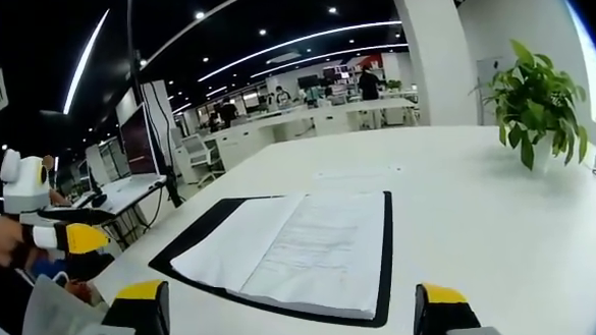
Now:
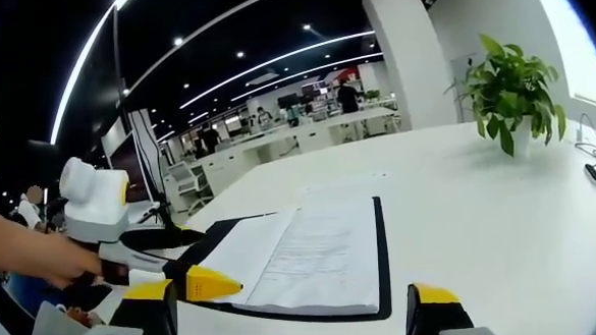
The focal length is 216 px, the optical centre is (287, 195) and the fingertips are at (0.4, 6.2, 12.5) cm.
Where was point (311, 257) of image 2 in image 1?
[313, 249]
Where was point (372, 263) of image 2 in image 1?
[374, 264]
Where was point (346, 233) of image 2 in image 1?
[353, 228]
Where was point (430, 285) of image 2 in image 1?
[438, 286]
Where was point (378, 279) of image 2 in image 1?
[378, 282]
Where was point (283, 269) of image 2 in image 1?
[283, 258]
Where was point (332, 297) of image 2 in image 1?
[330, 296]
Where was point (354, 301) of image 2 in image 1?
[350, 303]
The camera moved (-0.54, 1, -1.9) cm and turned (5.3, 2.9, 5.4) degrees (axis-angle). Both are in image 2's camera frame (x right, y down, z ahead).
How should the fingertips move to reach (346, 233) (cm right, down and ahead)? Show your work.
Match in image 1: (353, 228)
Lens distortion: small
With the camera's turn undone = (353, 228) rotated by (-5.3, -2.9, -5.4) degrees = (346, 242)
Disparity in y = 242 - 233 = 9 px, too small to triangulate
Depth ≈ 36.7 cm
Right of the camera ≈ 10.4 cm
Down from the camera ≈ 6.8 cm
From the fingertips = (right, down, depth) - fingertips = (10.4, 6.8, 36.7) - (0.4, 6.2, 12.5) = (10.0, 0.6, 24.2) cm
Between the fingers? no
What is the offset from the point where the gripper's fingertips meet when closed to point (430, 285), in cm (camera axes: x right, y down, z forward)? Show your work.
Match in image 1: (438, 286)
Lens distortion: too large to triangulate
Depth ≈ 21.1 cm
Right of the camera ≈ 18.0 cm
Down from the camera ≈ 11.4 cm
From the fingertips = (right, down, depth) - fingertips = (18.0, 11.4, 21.1) - (0.4, 6.2, 12.5) = (17.6, 5.2, 8.6) cm
Between the fingers? no
